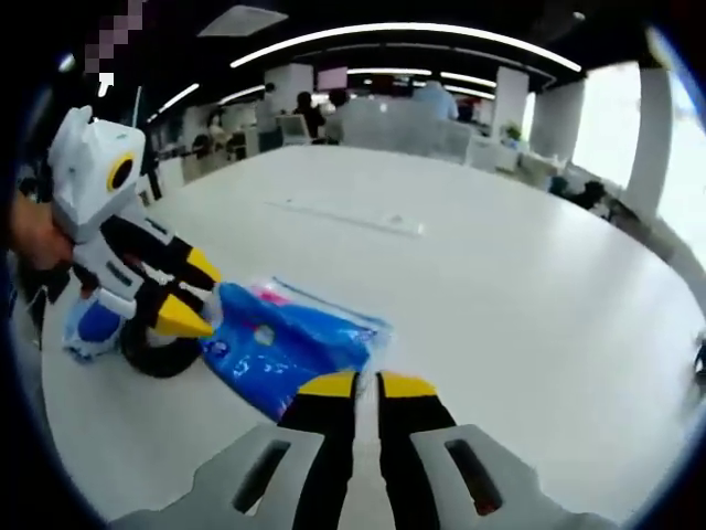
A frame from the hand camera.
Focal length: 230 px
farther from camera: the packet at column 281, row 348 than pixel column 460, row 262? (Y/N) N
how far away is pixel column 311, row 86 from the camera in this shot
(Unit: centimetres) 399.5 cm
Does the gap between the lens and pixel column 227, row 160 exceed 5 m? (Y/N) N
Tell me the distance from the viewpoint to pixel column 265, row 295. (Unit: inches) 8.0 in
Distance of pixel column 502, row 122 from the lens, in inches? 145.3 in
